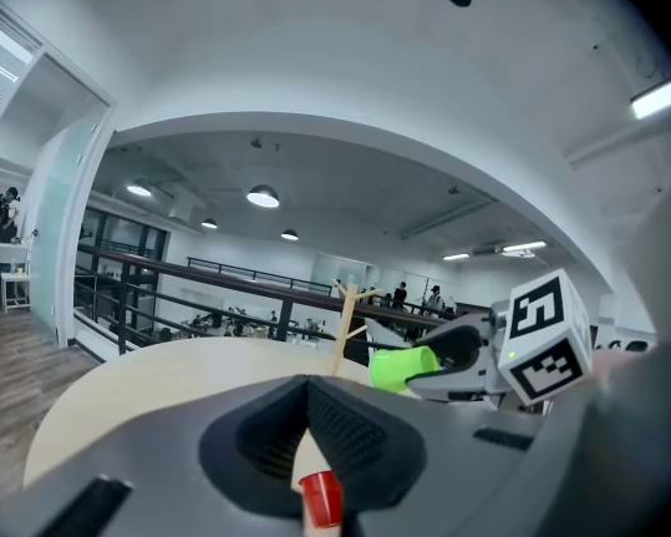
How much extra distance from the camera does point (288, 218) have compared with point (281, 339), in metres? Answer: 4.98 metres
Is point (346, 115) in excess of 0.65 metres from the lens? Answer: Yes
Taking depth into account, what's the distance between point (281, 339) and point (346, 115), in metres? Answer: 1.48 metres
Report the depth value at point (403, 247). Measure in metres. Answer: 6.65 metres
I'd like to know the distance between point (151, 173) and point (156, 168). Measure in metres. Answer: 0.18 metres
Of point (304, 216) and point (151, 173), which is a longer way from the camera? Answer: Point (304, 216)
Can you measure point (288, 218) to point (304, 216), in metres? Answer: 0.54 metres
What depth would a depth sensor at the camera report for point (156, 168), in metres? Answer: 3.01 metres
